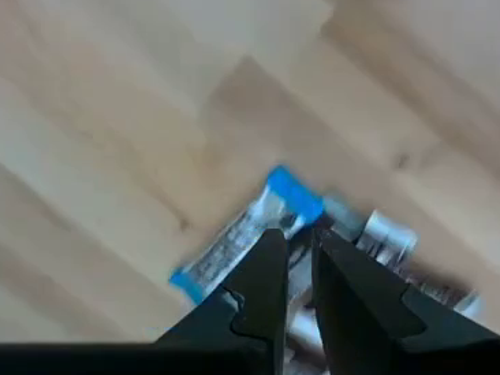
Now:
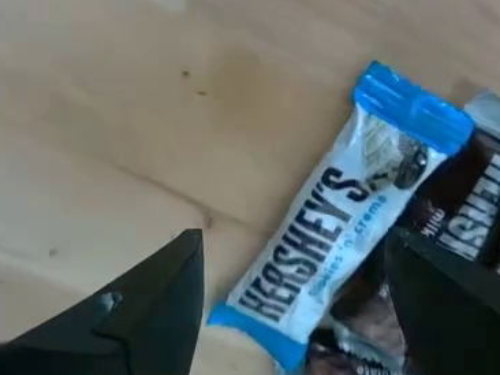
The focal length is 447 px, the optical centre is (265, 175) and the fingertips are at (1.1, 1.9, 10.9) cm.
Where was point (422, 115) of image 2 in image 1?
[298, 197]
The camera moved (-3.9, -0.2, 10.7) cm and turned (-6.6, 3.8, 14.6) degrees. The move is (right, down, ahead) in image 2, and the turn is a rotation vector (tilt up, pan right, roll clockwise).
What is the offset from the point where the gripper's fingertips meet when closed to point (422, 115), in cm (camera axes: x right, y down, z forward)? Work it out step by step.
Match in image 1: (298, 197)
Lens distortion: small
With the camera's turn undone = (298, 197) rotated by (6.6, -3.8, -14.6) degrees = (267, 141)
Disparity in x = 267 − 422 = -155 px
Pixels from centre = 267 − 265 = 2 px
Depth = (focal length × move right − pixels from centre × move ahead) ÷ disparity = (447 × (-3.9) − 2 × 10.7) ÷ (-155) = (-1743.3 − 21.4) ÷ (-155) = -1764.7 ÷ (-155) = 11.4 cm
Right of the camera = (x − centre x) × depth ÷ focal length = (422 − 265) × 11.4 ÷ 447 = 4.0 cm
Down from the camera = (y − centre y) × depth ÷ focal length = (115 − 175) × 11.4 ÷ 447 = -1.5 cm
From the fingertips = (right, down, depth) − fingertips = (4.0, -1.5, 11.4) − (1.1, 1.9, 10.9) = (2.9, -3.4, 0.5) cm
Between the fingers? no
